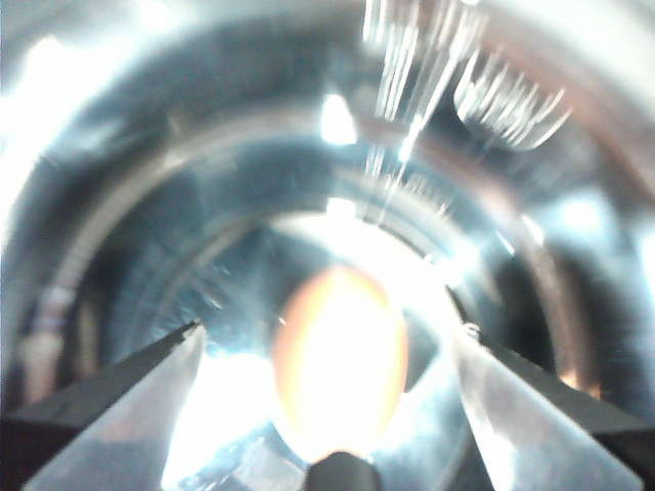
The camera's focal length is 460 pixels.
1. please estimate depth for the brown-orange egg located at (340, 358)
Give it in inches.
7.2 inches
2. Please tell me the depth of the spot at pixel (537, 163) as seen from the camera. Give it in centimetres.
14.7 centimetres
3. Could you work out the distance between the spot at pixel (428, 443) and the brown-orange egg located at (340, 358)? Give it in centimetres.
5.0 centimetres
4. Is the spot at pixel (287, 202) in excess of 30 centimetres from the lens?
No
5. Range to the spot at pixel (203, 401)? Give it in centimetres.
19.0 centimetres
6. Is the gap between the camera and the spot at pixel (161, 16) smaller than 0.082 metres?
No
